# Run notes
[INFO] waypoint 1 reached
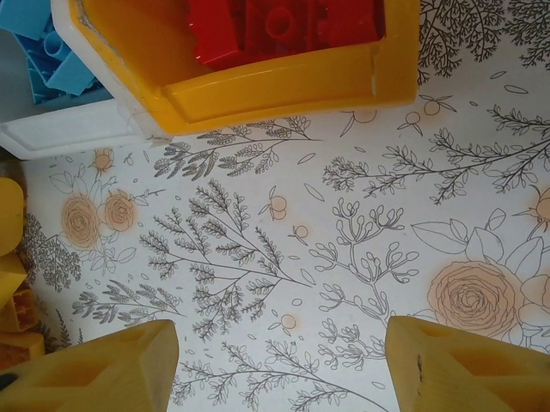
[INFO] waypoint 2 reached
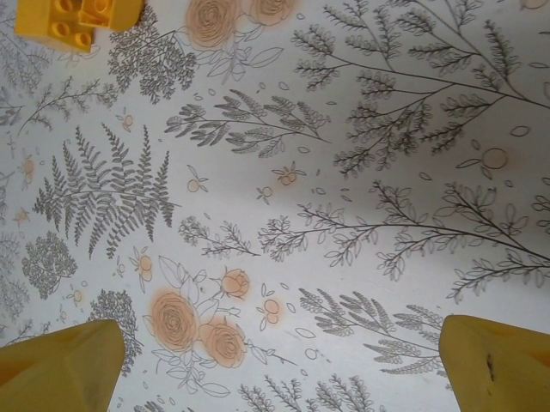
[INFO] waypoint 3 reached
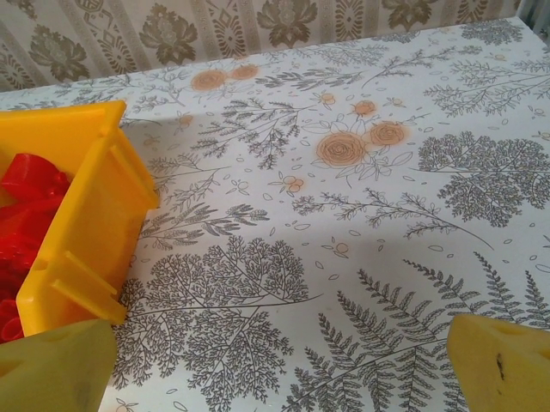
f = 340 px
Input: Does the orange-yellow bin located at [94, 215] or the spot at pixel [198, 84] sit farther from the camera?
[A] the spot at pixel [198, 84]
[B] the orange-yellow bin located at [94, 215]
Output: [A] the spot at pixel [198, 84]
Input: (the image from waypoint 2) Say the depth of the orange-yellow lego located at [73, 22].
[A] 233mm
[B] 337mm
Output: [A] 233mm
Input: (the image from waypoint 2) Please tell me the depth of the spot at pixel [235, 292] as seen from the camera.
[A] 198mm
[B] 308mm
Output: [A] 198mm
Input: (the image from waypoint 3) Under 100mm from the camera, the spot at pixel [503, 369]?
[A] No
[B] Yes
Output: [B] Yes
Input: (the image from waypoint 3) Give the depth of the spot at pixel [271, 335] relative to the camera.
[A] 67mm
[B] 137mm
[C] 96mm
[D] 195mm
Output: [D] 195mm
